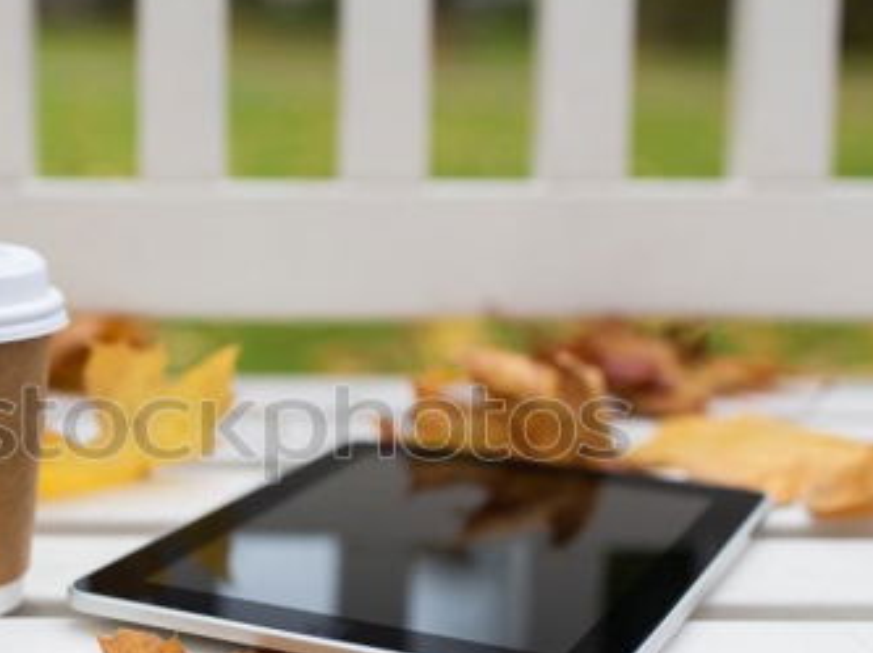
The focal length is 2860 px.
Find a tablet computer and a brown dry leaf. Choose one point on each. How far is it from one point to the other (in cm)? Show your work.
Tablet computer: at (441, 570), depth ≈ 93.8 cm
Brown dry leaf: at (798, 462), depth ≈ 110.0 cm
Gap in the image plane ≈ 15.3 cm
Depth gap = 110.0 - 93.8 = 16.2 cm
Straight-line distance = √(gap in the image plane² + depth gap²) = √(15.3² + 16.2²) = 22.3 cm
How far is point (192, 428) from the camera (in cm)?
110.0
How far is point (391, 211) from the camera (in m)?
1.32
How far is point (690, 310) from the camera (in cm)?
133.1
